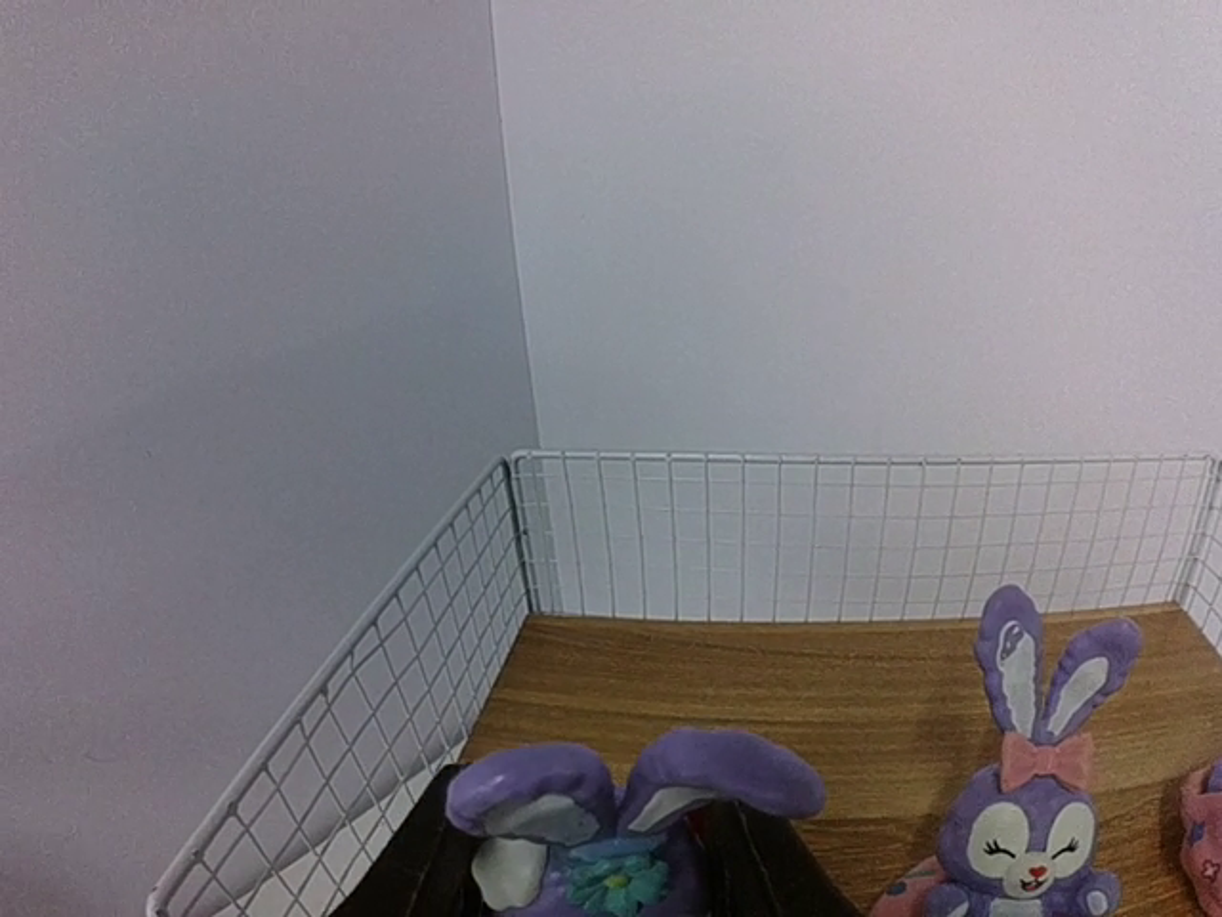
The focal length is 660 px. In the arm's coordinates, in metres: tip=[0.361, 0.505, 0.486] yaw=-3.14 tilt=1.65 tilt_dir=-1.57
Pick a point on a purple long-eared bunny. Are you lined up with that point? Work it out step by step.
Purple long-eared bunny: at (579, 845)
Where the gripper would land if lowered vertically: below the image
Error right in the image ~ -0.001 m
Error up in the image ~ -0.015 m (measured parallel to the ground, though from here the point appears above the landing spot)
Image right, in the arm's axes = (cos(yaw), sin(yaw)) = (cos(-3.14), sin(-3.14)) = (-1.000, -0.002)
Image up, in the arm's axes = (-sin(yaw), cos(yaw)) = (0.002, -1.000)
Move = error right * image right + error up * image up = -0.001 * (-1.000, -0.002) + (-0.015) * (0.002, -1.000) = (0.001, 0.015) m
Target = tip + move = (0.361, 0.505) + (0.001, 0.015) = (0.362, 0.520) m
Length of the move = sqrt(0.001**2 + 0.015**2) = 0.015 m
Lined up (within 0.02 m)? 0.015 < 0.02, so yes
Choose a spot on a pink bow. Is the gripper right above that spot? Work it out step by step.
Pink bow: at (1024, 763)
Where the gripper would land if lowered vertically: below the image
Error right in the image ~ 0.085 m
Error up in the image ~ 0.006 m
Image right, in the arm's axes = (cos(yaw), sin(yaw)) = (cos(-3.14), sin(-3.14)) = (-1.000, -0.002)
Image up, in the arm's axes = (-sin(yaw), cos(yaw)) = (0.002, -1.000)
Move = error right * image right + error up * image up = 0.085 * (-1.000, -0.002) + 0.006 * (0.002, -1.000) = (-0.085, -0.006) m
Target = tip + move = (0.361, 0.505) + (-0.085, -0.006) = (0.276, 0.499) m
Length of the move = sqrt((-0.085)**2 + (-0.006)**2) = 0.085 m
Lined up (within 0.02 m)? 0.085 >= 0.02, so no
